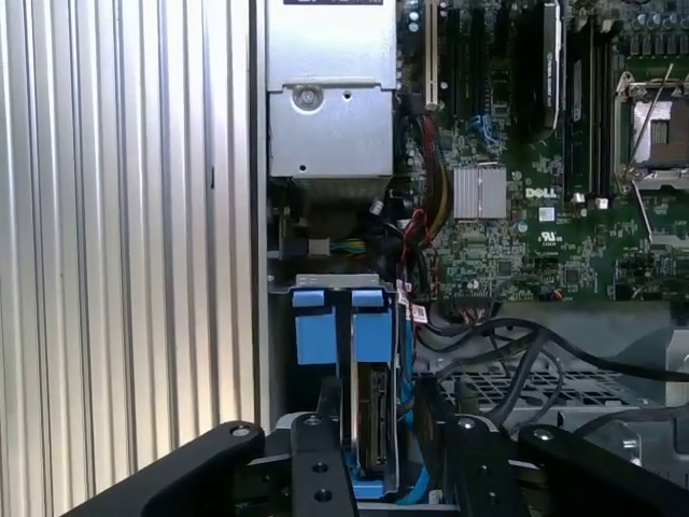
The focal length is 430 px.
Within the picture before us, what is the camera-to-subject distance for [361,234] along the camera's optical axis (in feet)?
1.137

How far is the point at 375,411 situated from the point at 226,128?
0.281m

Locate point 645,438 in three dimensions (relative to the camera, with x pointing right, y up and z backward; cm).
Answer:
(20.4, -11.8, -28.5)

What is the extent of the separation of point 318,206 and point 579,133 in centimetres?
21.8

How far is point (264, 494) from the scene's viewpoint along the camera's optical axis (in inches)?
3.88

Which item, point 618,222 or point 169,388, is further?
point 169,388

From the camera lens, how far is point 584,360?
0.351 metres

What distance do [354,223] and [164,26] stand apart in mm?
249

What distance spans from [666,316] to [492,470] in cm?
38.5

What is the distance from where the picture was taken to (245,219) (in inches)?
15.19

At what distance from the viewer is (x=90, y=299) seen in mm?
384

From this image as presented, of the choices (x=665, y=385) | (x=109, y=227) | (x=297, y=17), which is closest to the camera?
(x=297, y=17)

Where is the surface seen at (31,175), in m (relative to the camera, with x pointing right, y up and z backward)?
(-0.282, 0.081, -0.380)

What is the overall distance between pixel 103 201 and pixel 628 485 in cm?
41.6

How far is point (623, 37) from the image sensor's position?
1.151 feet

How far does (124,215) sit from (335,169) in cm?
25.8

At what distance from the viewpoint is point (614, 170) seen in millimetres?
356

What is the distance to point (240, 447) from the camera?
95 mm

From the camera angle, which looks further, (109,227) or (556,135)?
(109,227)

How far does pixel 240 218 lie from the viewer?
387 millimetres

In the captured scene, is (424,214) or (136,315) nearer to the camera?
(424,214)

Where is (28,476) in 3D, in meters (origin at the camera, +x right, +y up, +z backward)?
(-0.291, -0.196, -0.390)

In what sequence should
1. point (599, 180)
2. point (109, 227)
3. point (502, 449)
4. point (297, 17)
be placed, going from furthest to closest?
point (109, 227), point (599, 180), point (297, 17), point (502, 449)
